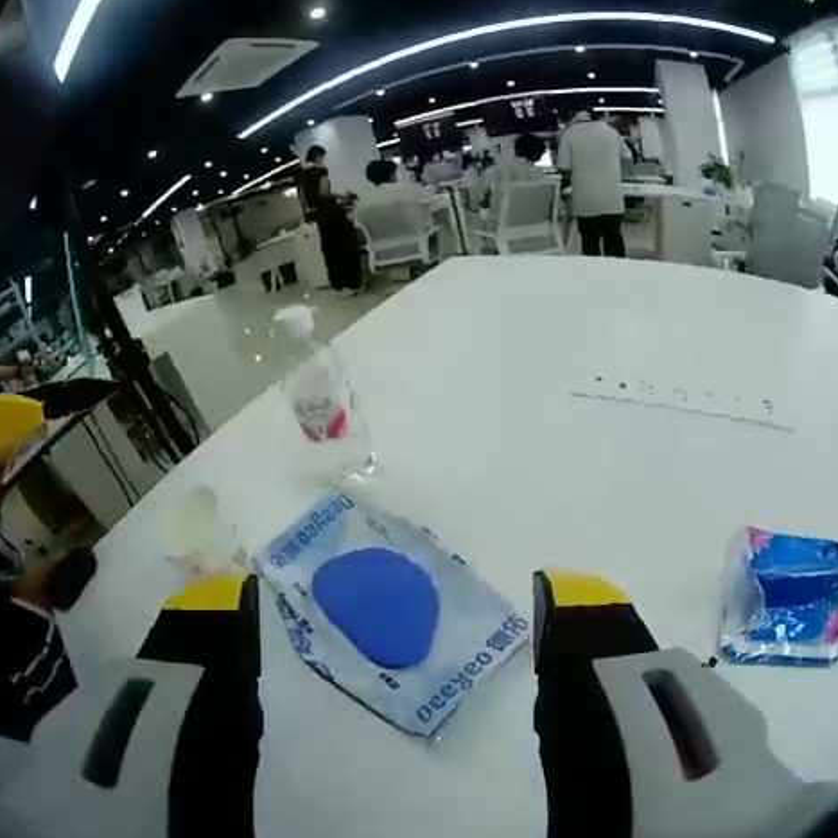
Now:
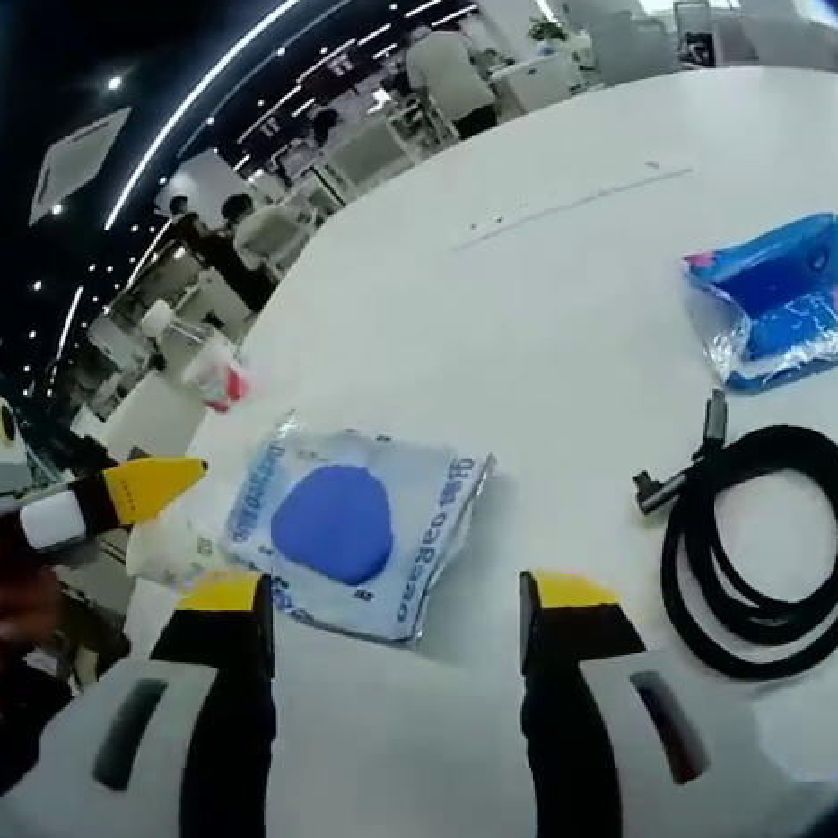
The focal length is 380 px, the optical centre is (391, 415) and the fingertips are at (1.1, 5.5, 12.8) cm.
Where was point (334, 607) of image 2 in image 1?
[356, 676]
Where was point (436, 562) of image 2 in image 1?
[471, 691]
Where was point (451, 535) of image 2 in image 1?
[489, 675]
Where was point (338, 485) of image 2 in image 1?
[397, 574]
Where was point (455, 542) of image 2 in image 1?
[490, 681]
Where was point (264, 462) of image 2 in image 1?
[330, 506]
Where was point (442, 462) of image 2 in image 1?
[501, 610]
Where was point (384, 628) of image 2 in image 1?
[402, 717]
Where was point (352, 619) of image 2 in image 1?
[371, 695]
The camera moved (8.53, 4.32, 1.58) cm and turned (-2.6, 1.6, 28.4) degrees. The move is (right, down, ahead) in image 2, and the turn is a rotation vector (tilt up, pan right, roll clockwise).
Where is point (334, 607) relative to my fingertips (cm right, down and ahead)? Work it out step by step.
Match in image 1: (356, 676)
Lens distortion: too large to triangulate
Depth: about 19.5 cm
Right of the camera: about -3.2 cm
Down from the camera: about 11.0 cm
Offset = (right, down, depth) - fingertips = (-3.2, 11.0, 19.5) - (1.1, 5.5, 12.8) = (-4.3, 5.5, 6.7) cm
Between the fingers? no
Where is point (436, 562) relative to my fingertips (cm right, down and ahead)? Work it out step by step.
Match in image 1: (471, 691)
Lens distortion: too large to triangulate
Depth: about 16.4 cm
Right of the camera: about 2.1 cm
Down from the camera: about 6.8 cm
Offset = (right, down, depth) - fingertips = (2.1, 6.8, 16.4) - (1.1, 5.5, 12.8) = (1.0, 1.3, 3.6) cm
Between the fingers? no
